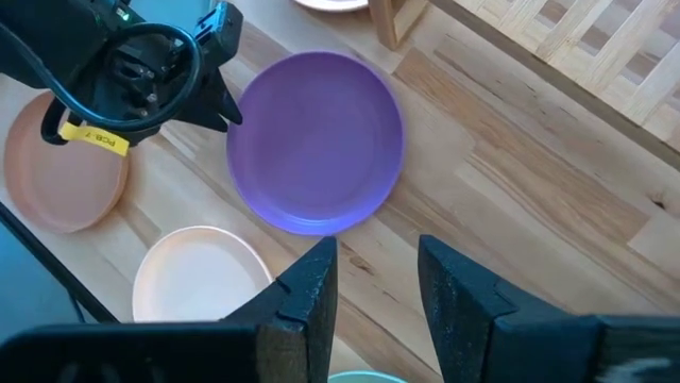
Query: Estimate the distance from the camera to the spot at pixel x=418, y=338. In cm, please. Round it. Say it as you would aloud.
Result: Thirty-seven centimetres.
Query: Let me know the depth of the spot at pixel x=413, y=182. In cm, please. Round it. Say it as you would aloud.
Result: Thirty-seven centimetres.
Query: What's the distance between the spot at pixel x=131, y=237 and the spot at pixel x=412, y=215? In cm, please. Round it. Say it as you would aloud.
Result: Thirty-six centimetres.
Query: Tell me the distance between the spot at pixel x=541, y=132 and the spot at pixel x=578, y=309. In cm, please. Round it. Say it as you would aloud.
Result: Eighteen centimetres.
Query: Has the spot at pixel x=412, y=215 got more than 51 centimetres of space between it and the camera?
Result: No.
Query: Distance from camera to the spot at pixel x=131, y=237: does it exceed 100 centimetres?
Result: No.
Query: Tell me the distance from the viewpoint to the spot at pixel x=578, y=309. In cm, please. Round it. Say it as you would aloud.
Result: Thirty-four centimetres.
Query: How far into the scene is the spot at pixel x=579, y=47, counting from the camera? In cm, please. Round it. Say it as you would aloud.
Result: Nineteen centimetres.
